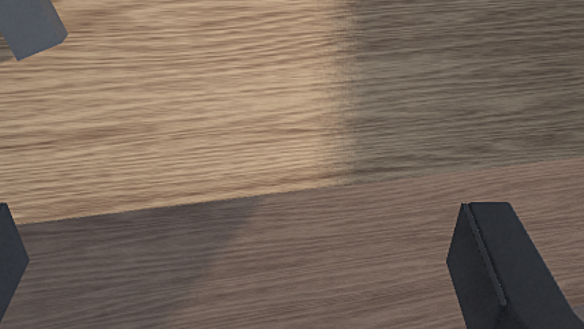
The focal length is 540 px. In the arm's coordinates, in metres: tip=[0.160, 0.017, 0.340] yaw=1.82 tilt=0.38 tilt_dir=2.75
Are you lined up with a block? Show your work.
Block: pixel (27, 22)
Where the gripper would land: (168, 19)
Gap right in the picture ≈ -0.096 m
Gap up in the picture ≈ 0.007 m
Picture right, in the arm's axes = (cos(yaw), sin(yaw)) = (cos(1.82), sin(1.82)) = (-0.247, 0.969)
Picture up, in the arm's axes = (-sin(yaw), cos(yaw)) = (-0.969, -0.247)
Move = gap right · picture right + gap up · picture up = -0.096 · (-0.247, 0.969) + 0.007 · (-0.969, -0.247) = (0.017, -0.095) m
Goal = tip + move = (0.160, 0.017) + (0.017, -0.095) = (0.177, -0.078) m
Distance to move = √(0.017² + (-0.095)²) = 0.097 m
Lined up (within 0.02 m)? 0.097 ≥ 0.02, so no
